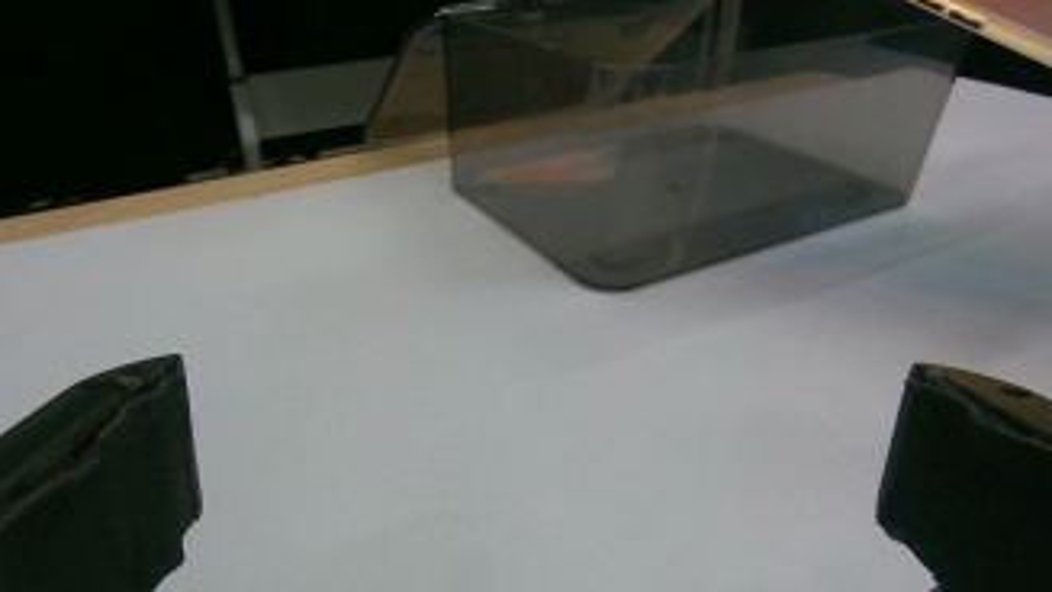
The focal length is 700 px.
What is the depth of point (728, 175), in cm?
31.1
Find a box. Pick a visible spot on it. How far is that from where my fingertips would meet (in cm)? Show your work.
Where the fingertips would meet: at (532, 407), depth ≈ 11.4 cm
Box: at (693, 133), depth ≈ 28.8 cm
Ahead = object depth - fingertip depth = 28.8 - 11.4 = 17.4 cm
Right of the fingertips ≈ 8.2 cm
Down from the fingertips ≈ -10.2 cm
Distance = √(ahead² + right² + down²) = √(17.4² + 8.2² + (-10.2)²) = 21.8 cm
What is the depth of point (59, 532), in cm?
6.5
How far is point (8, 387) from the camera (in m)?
0.275
